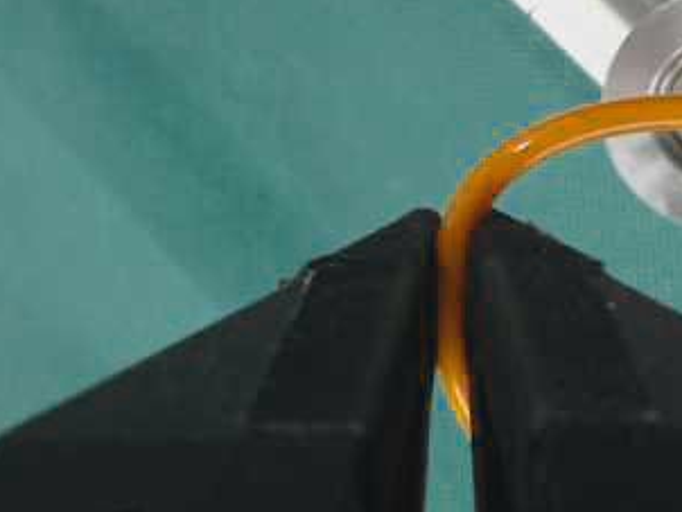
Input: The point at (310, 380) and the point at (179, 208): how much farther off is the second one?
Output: 20.7 centimetres
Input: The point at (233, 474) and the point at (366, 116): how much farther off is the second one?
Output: 20.5 centimetres
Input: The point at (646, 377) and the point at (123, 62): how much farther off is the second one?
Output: 20.6 centimetres
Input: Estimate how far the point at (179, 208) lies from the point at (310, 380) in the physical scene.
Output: 21.0 centimetres
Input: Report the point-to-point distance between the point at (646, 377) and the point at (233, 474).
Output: 2.9 centimetres
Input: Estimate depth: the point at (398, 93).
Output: 28.1 centimetres
